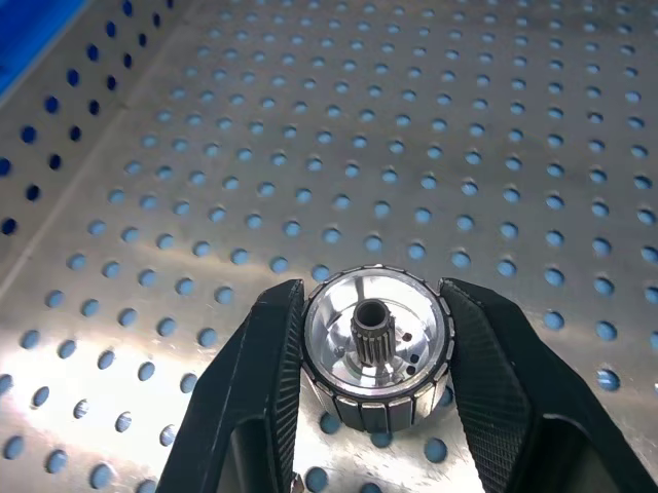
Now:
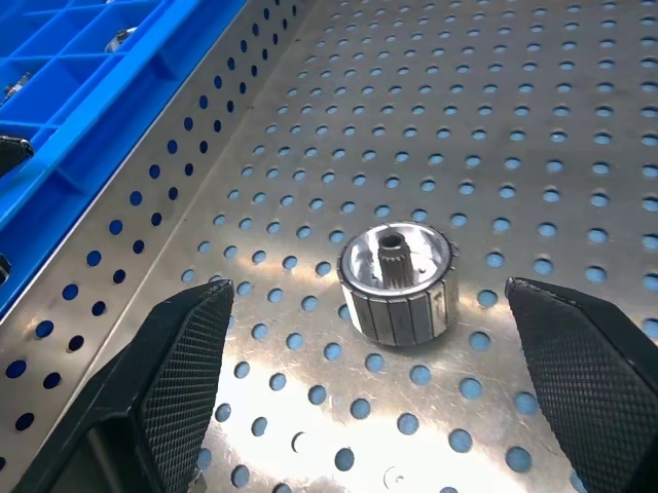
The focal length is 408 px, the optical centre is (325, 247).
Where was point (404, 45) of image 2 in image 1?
[315, 50]
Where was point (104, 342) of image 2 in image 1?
out of view
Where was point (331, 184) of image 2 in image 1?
[220, 226]
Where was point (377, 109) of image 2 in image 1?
[280, 130]
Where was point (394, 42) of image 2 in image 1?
[303, 44]
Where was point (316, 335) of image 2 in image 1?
hidden
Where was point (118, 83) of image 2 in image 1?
out of view
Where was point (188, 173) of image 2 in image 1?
[31, 199]
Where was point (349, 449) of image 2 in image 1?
out of view
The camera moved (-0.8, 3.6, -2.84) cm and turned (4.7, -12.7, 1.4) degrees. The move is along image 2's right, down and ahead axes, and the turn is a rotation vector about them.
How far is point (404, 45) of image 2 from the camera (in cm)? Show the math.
Match in image 1: (315, 50)
Lens distortion: small
Without the rotation = (315, 50) rotated by (-4.7, 12.7, -1.4) degrees = (401, 86)
Shift in y = 86 − 45 = 41 px
Pixels from centre = 86 − 247 = -161 px
Depth = (focal length × move down − pixels from centre × move ahead) ÷ shift = (408 × 3.6 − (-161) × (-2.84)) ÷ 41 = (1468.8 − 457.24) ÷ 41 = 1011.56 ÷ 41 = 24.7 cm
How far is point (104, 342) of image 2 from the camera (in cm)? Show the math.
Match in image 1: out of view, so can't triangulate
Depth by eye ≈ 17.8 cm
